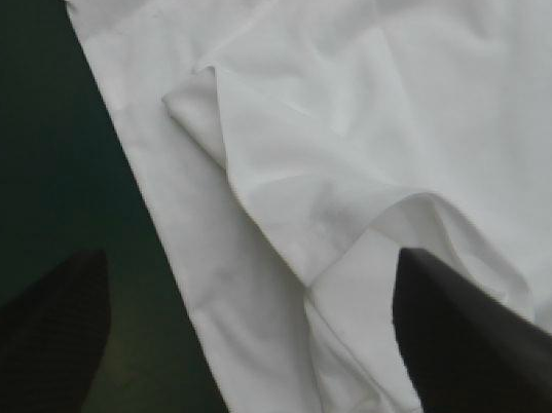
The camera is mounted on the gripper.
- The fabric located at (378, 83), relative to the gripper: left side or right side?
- Right.
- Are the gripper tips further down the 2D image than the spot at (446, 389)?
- No.
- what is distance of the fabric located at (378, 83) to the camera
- 0.278 metres.
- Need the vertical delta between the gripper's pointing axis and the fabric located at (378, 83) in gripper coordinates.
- Up 0.008 metres.
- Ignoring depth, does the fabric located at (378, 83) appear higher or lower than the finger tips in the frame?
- Higher.
